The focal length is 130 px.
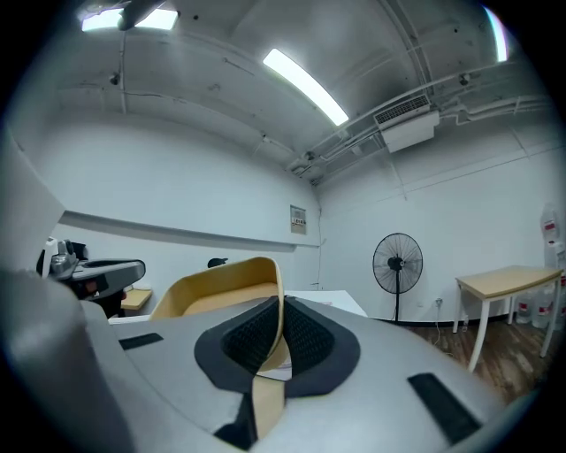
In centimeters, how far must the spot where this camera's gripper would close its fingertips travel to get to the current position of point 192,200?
181.4

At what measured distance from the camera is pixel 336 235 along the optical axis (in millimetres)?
2694

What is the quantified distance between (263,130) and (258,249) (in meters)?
1.901

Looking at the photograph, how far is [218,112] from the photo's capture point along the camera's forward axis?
1351mm

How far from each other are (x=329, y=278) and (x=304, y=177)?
233.2 cm

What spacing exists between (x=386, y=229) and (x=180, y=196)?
121.77 inches

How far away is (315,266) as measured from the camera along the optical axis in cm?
277.9

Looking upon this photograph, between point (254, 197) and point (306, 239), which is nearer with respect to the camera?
point (254, 197)

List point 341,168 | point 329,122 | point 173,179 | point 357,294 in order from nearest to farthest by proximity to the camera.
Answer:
point 173,179, point 329,122, point 357,294, point 341,168

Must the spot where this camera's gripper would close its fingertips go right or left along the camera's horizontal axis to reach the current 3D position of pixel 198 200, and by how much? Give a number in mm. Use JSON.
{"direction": "left", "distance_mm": 1081}

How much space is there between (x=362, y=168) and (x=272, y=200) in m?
1.933

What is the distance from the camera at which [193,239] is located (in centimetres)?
151.3

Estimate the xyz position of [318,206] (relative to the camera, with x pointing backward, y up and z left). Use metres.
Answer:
(-3.137, 0.525, -0.844)

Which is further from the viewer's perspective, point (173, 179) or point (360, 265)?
point (360, 265)

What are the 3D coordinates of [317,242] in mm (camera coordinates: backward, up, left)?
(-2884, -322, -732)

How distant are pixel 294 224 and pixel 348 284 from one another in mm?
1578

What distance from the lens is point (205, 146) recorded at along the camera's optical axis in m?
1.642

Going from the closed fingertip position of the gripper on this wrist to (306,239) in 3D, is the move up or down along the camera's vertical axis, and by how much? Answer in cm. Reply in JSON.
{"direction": "down", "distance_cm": 17.2}

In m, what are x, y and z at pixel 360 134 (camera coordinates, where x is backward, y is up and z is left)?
(-1.797, 1.578, -1.290)

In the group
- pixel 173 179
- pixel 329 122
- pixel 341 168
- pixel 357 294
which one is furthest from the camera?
pixel 341 168

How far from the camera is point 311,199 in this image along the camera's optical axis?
9.988ft

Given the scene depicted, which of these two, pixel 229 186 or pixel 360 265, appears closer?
pixel 229 186

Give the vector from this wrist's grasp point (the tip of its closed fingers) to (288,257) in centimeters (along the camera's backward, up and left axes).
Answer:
(-236.6, -50.5, -9.9)

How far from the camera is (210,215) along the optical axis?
158.7 centimetres

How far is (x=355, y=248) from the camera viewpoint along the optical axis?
2.349m

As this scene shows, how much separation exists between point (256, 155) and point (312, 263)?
2413 millimetres

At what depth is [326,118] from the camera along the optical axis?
5.353ft
